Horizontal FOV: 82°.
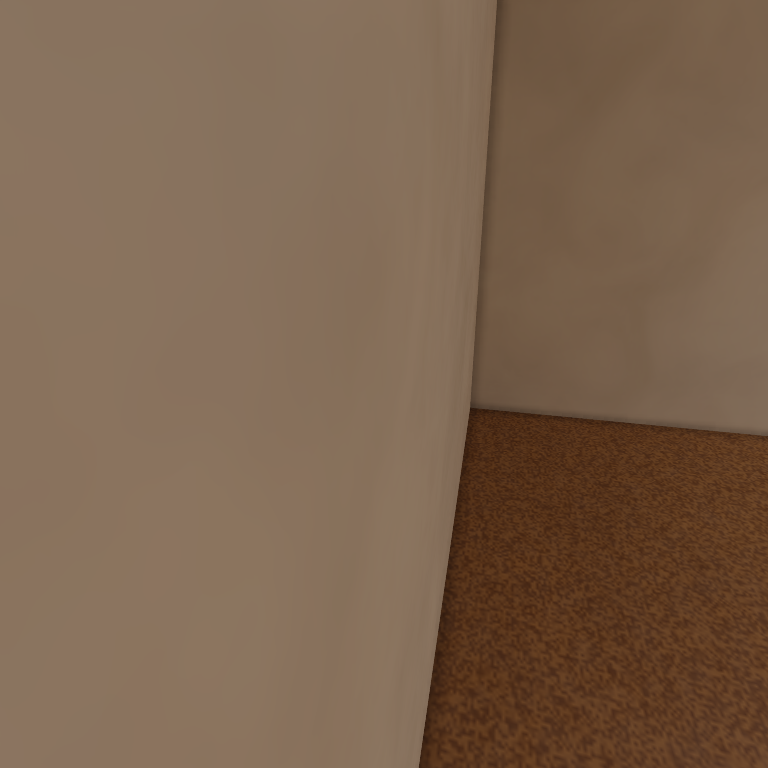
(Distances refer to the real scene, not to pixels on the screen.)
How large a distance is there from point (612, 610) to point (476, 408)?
0.896 m

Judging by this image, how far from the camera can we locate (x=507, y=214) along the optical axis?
1.411 metres

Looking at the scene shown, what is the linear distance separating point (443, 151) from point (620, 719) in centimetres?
103.1

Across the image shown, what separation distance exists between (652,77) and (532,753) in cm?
159.8

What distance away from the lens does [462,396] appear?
1156 mm

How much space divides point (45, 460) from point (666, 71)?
1587 millimetres

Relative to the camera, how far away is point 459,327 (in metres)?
0.840

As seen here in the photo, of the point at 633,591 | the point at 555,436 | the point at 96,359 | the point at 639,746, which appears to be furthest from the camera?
the point at 555,436

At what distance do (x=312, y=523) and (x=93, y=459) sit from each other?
0.357 ft

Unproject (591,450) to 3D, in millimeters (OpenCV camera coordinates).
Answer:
(726, 233, 1526)

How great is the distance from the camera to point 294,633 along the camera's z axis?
161mm

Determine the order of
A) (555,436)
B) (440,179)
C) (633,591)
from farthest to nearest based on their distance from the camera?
1. (555,436)
2. (633,591)
3. (440,179)

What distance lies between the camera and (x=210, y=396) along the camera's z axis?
0.100 m

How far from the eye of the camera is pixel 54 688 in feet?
0.223

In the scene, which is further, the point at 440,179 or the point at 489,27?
the point at 489,27

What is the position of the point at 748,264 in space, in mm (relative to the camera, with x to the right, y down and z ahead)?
(1101, -361, 1318)

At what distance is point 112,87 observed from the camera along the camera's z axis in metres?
0.069

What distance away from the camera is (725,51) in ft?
3.631

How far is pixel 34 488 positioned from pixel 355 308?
0.493ft

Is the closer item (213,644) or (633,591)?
(213,644)

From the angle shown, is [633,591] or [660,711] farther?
[633,591]

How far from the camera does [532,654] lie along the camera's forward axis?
0.939 metres

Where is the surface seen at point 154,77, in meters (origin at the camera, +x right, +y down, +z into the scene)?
(-0.040, -0.054, 0.077)
